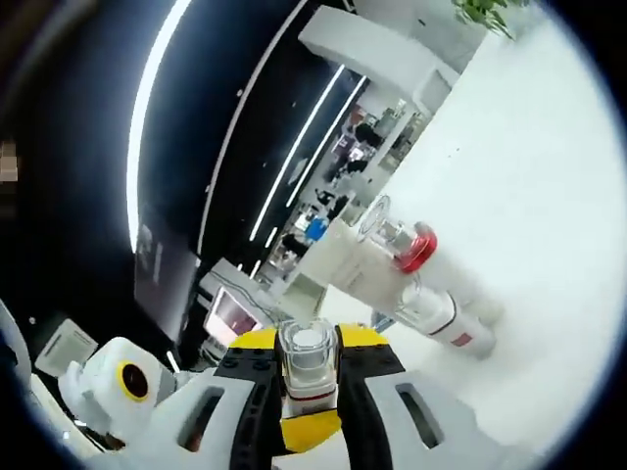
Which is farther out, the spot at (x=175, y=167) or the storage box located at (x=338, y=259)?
The spot at (x=175, y=167).
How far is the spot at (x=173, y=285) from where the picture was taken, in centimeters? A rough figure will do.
64 cm, roughly.
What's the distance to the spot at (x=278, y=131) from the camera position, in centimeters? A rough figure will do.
I'd say 364 cm.
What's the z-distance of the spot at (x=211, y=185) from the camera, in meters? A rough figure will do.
Looks like 2.98 m.
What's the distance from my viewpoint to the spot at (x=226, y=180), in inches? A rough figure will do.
It's about 133 in away.
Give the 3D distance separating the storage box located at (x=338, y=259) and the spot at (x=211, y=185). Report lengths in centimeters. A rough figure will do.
The distance is about 334 cm.
